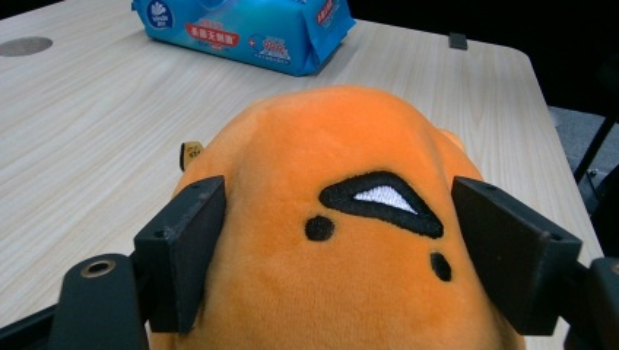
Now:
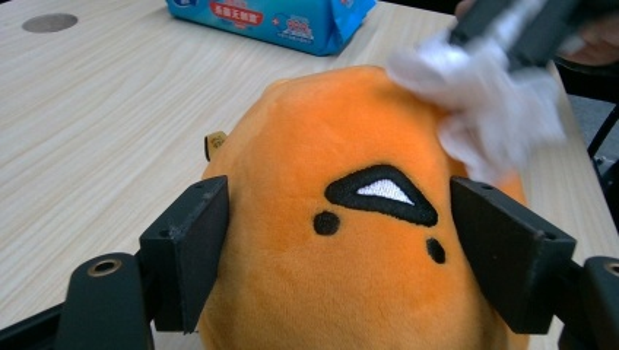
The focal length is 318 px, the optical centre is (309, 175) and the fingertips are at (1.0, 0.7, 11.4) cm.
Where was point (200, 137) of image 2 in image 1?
[168, 161]
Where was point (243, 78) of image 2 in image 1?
[217, 99]
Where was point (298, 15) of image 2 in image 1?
[274, 36]
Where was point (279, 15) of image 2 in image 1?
[255, 36]
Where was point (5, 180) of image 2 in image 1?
out of view
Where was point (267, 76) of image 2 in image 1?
[243, 97]
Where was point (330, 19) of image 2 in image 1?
[307, 40]
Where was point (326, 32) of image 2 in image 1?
[303, 53]
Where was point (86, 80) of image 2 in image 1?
[54, 105]
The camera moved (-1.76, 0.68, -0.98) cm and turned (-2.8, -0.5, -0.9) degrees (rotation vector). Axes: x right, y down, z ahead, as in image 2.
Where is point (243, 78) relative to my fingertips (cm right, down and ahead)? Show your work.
Match in image 1: (217, 99)
Lens distortion: small
Corrected for the turn = (217, 99) rotated by (2.8, 0.5, 0.9) degrees = (220, 81)
Shift in x = 220 - 243 = -23 px
Pixels from centre = 220 - 309 = -89 px
Depth = (focal length * move right - pixels from centre * move ahead) / shift = (318 * (-1.76) - (-89) * (-0.98)) / (-23) = (-559.68 - 87.22) / (-23) = -646.9 / (-23) = 28.1 cm
Right of the camera = (x - centre x) * depth / focal length = (243 - 309) * 28.1 / 318 = -5.8 cm
Down from the camera = (y - centre y) * depth / focal length = (78 - 175) * 28.1 / 318 = -8.6 cm
From the fingertips = (right, down, depth) - fingertips = (-5.8, -8.6, 28.1) - (1.0, 0.7, 11.4) = (-6.8, -9.3, 16.7) cm
Between the fingers? no
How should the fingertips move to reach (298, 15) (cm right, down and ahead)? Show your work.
Match in image 1: (274, 36)
Lens distortion: small
Corrected for the turn = (274, 36) rotated by (2.8, 0.5, 0.9) degrees = (278, 17)
Shift in x = 278 - 298 = -20 px
Pixels from centre = 278 - 309 = -31 px
Depth = (focal length * move right - pixels from centre * move ahead) / shift = (318 * (-1.76) - (-31) * (-0.98)) / (-20) = (-559.68 - 30.38) / (-20) = -590.06 / (-20) = 29.5 cm
Right of the camera ~ -1.0 cm
Down from the camera ~ -15.0 cm
From the fingertips = (right, down, depth) - fingertips = (-1.0, -15.0, 29.5) - (1.0, 0.7, 11.4) = (-2.0, -15.7, 18.1) cm
Between the fingers? no
